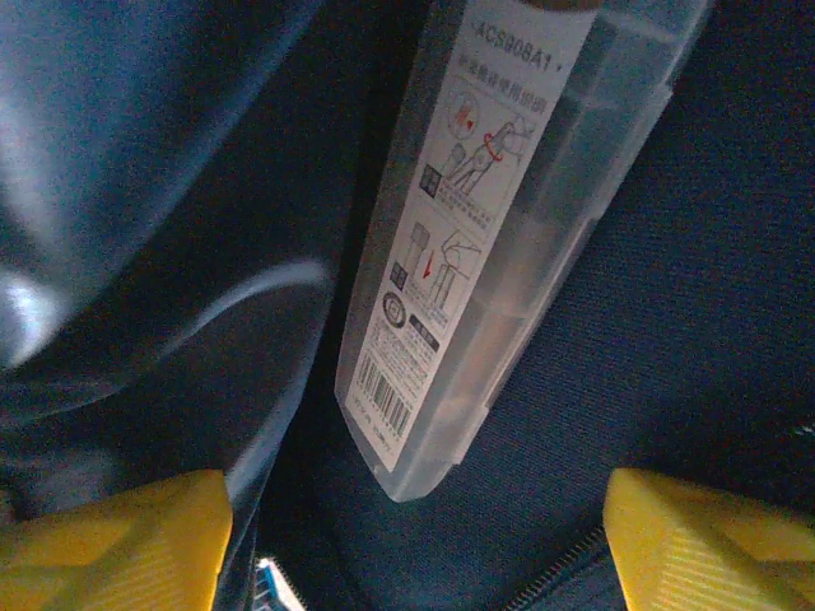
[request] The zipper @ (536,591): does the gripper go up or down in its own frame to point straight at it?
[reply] down
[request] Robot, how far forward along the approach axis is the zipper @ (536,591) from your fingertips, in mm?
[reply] 6
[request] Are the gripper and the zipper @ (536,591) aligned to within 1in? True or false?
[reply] false
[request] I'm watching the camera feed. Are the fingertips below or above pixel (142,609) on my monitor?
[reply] above
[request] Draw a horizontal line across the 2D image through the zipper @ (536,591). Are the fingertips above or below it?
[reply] above
